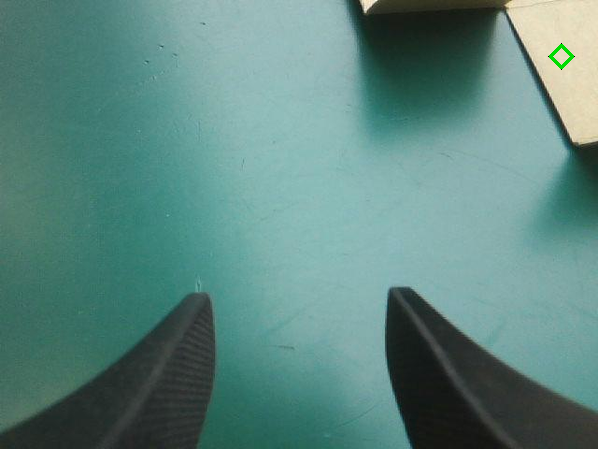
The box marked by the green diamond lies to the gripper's right.
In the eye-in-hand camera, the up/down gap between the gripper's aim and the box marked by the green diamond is 5.4 cm up.
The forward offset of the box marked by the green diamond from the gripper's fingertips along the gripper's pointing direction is 19.3 cm.
